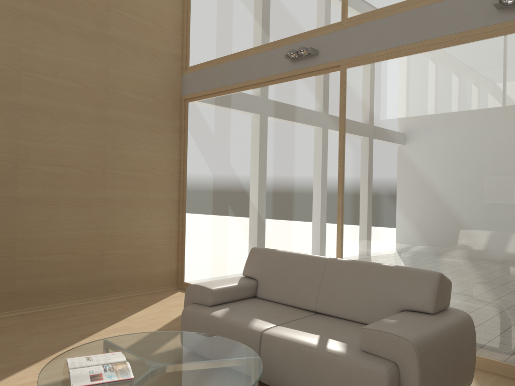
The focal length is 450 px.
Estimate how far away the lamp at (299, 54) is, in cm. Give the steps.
Edges: (284, 57), (317, 50)
Physical size ≈ 35.7 cm
Size in the image = √((317 - 284)² + (57 - 50)²) = 34 px
Distance from the camera = focal length × physical size / size in the image = 450 × 35.7 / 34 = 472.5 cm
